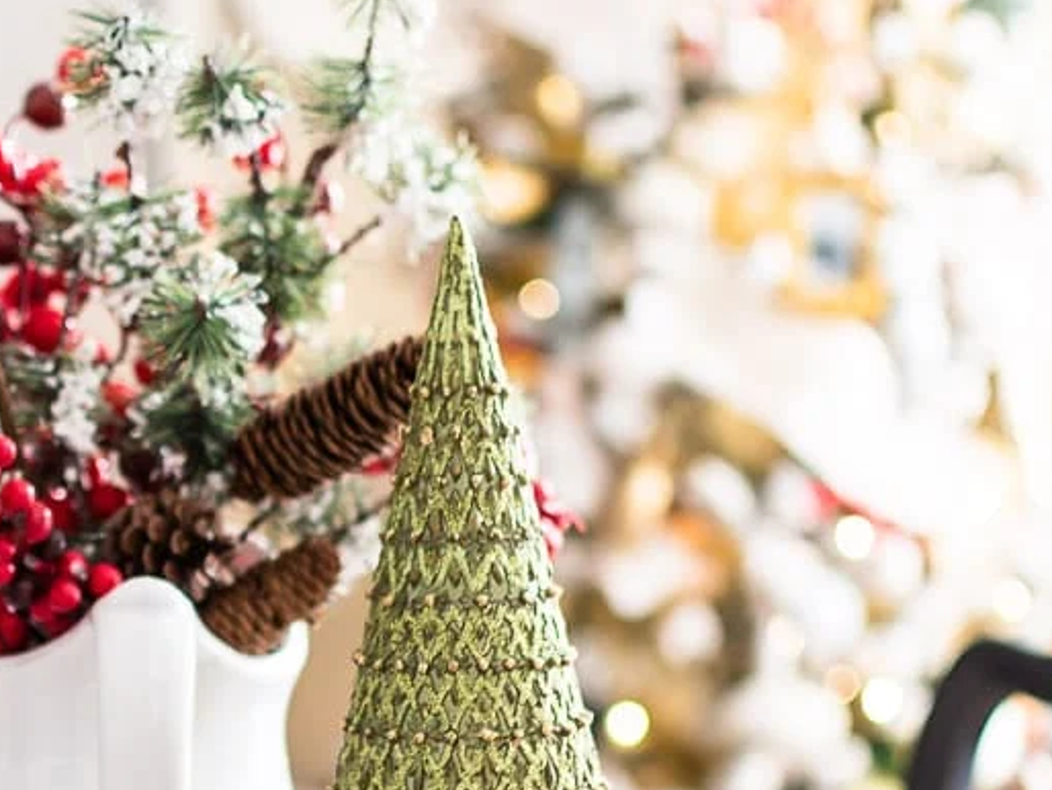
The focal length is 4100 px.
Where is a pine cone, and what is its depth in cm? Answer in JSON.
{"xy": [328, 426], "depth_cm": 111.1}
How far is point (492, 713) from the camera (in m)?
1.019
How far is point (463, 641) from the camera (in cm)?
102.1
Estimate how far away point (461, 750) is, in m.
1.017
